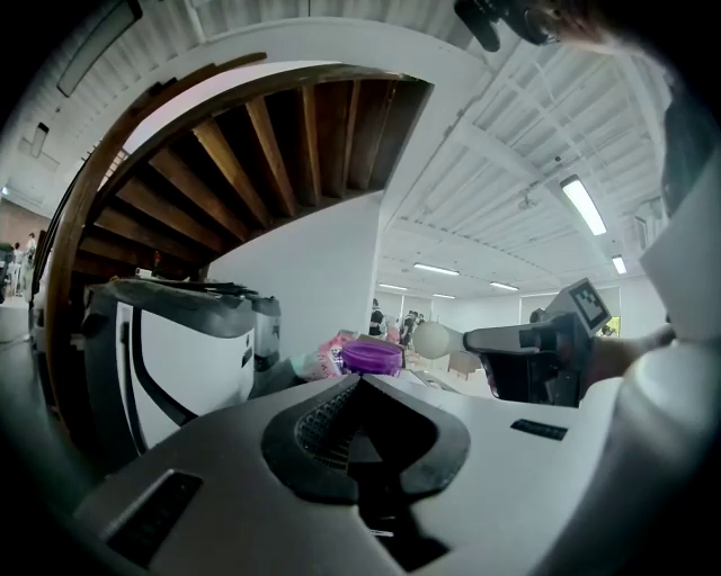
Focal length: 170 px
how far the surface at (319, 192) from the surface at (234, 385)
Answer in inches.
Close to 64.0 inches.
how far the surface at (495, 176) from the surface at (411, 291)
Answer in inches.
Close to 143.0 inches.
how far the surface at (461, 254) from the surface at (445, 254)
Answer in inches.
Close to 13.0 inches.
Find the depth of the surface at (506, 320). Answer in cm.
Estimated at 421.1 centimeters.
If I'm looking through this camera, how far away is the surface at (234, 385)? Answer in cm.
Roughly 45.9 centimeters from the viewpoint.
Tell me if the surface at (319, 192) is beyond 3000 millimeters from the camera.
no
